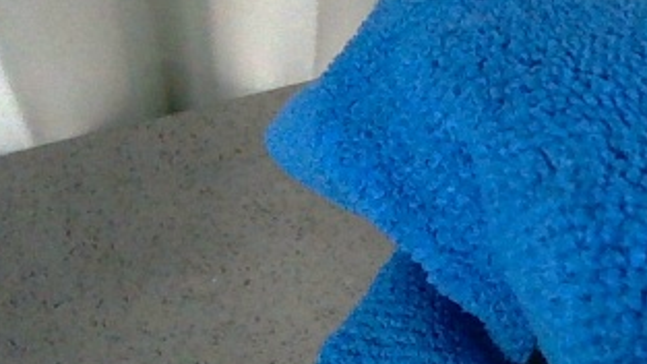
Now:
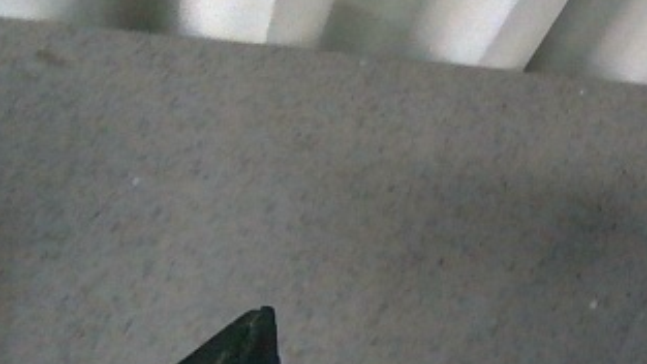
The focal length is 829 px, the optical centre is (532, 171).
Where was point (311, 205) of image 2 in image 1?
out of view
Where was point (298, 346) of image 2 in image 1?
out of view
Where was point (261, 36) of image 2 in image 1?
out of view
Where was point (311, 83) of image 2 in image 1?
out of view
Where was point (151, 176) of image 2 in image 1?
out of view
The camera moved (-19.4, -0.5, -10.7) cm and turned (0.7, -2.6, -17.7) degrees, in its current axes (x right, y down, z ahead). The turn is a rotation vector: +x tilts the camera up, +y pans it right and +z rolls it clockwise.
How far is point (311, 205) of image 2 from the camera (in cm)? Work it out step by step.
Match in image 1: out of view, so can't triangulate
Depth by eye ≈ 46.3 cm
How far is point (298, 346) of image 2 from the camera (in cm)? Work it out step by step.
Match in image 1: out of view, so can't triangulate
Depth by eye ≈ 41.3 cm
